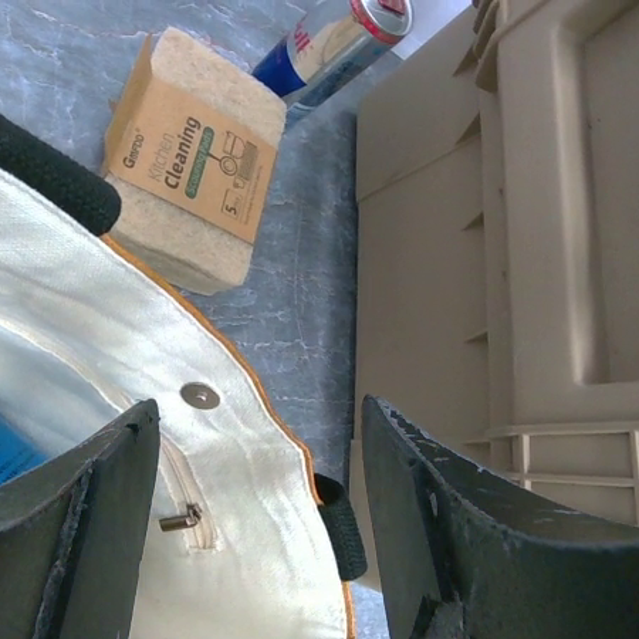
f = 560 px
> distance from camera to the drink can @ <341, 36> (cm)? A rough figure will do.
35 centimetres
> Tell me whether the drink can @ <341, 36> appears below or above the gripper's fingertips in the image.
above
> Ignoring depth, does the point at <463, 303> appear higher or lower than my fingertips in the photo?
higher
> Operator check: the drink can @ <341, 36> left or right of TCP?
right
